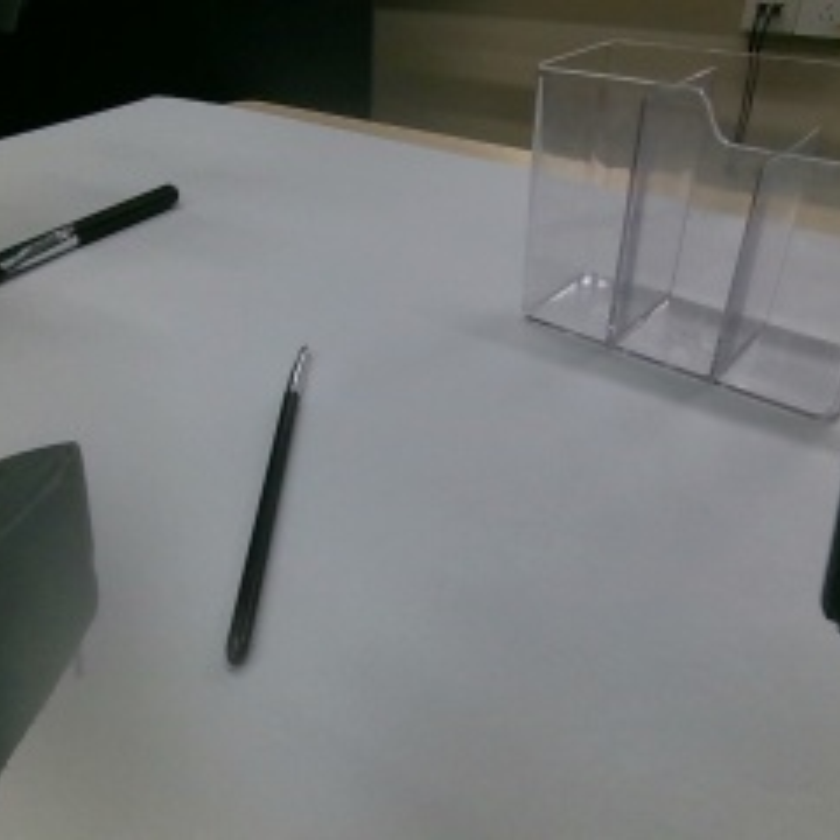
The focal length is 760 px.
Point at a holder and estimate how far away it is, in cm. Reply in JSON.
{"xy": [740, 173], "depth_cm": 23.5}
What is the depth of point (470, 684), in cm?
18.0
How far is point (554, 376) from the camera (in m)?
0.287
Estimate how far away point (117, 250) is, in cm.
39.8
